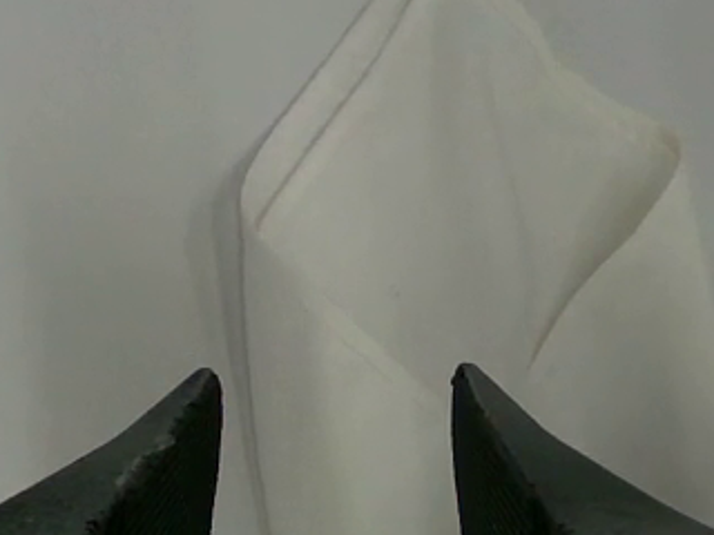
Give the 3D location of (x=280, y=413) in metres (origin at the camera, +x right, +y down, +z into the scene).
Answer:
(-0.029, 0.056, 0.333)

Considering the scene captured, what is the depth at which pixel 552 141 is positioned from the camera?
42.9cm

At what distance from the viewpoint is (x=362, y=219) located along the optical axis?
37.2 centimetres

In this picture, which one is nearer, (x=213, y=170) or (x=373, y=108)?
(x=213, y=170)

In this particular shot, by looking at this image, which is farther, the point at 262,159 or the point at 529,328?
the point at 529,328

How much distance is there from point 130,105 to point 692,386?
294mm

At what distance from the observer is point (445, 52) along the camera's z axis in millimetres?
416

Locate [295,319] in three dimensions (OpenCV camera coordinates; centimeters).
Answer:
(-2.4, 2.1, 34.6)

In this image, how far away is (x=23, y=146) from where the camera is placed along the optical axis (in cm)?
31.8

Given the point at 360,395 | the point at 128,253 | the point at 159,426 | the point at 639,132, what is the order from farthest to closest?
the point at 639,132
the point at 360,395
the point at 128,253
the point at 159,426

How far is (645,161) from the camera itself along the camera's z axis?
0.455 meters

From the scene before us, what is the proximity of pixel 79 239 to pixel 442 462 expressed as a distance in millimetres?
168

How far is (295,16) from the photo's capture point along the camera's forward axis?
385 mm

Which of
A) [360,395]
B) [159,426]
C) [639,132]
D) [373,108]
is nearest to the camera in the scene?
[159,426]

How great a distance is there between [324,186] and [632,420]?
0.181 metres

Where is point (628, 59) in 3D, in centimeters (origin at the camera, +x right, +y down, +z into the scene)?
(14.5, -11.2, 47.0)

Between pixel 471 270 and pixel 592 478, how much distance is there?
0.295 meters

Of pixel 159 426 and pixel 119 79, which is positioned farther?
pixel 119 79

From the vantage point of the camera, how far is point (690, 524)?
0.277ft

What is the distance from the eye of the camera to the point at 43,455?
29.3cm

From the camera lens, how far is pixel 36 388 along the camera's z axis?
29.7cm

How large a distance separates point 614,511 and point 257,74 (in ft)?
1.014

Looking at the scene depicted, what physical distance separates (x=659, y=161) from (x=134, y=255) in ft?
0.918
